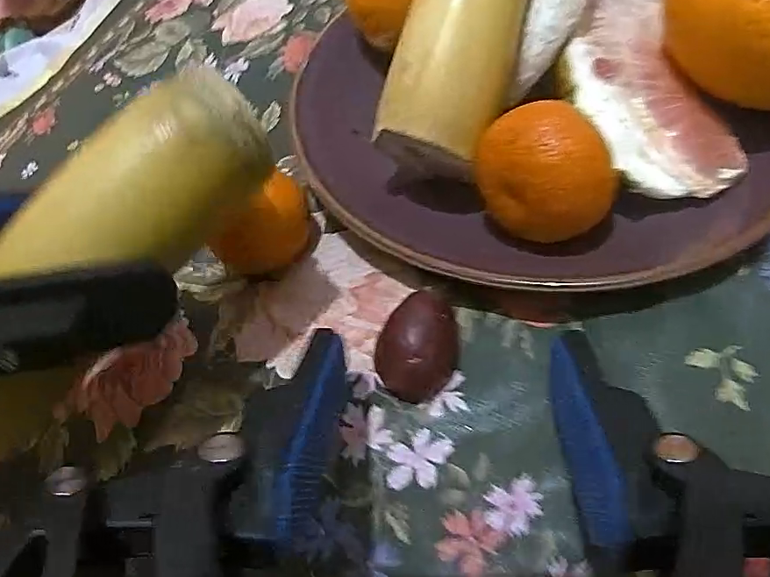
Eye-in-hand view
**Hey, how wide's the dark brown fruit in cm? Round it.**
Approximately 2 centimeters.

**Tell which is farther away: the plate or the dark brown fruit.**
The plate.

